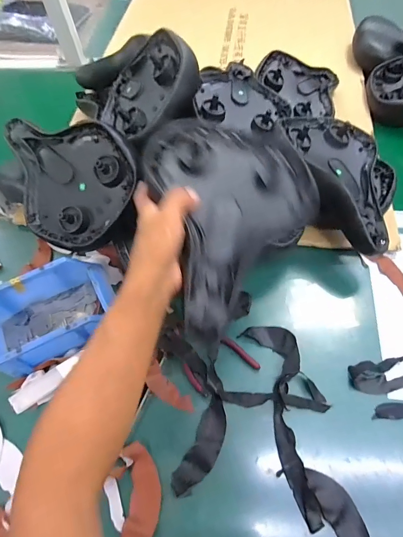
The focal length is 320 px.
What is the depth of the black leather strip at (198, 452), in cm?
40.1
